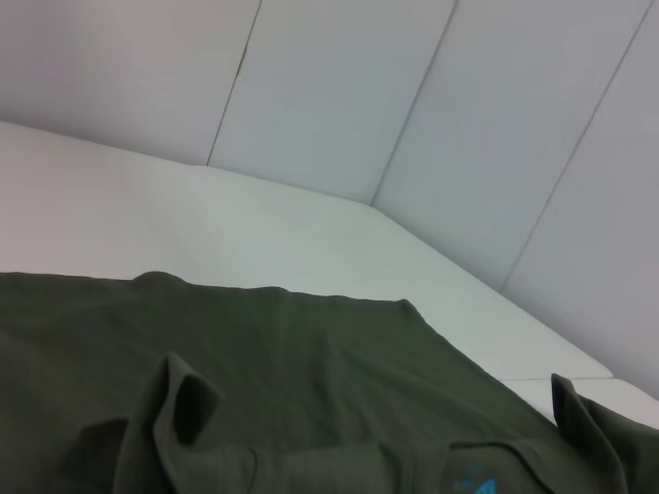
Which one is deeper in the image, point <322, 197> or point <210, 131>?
point <322, 197>

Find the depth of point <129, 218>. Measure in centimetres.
70

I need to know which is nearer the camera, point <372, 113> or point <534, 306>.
point <534, 306>

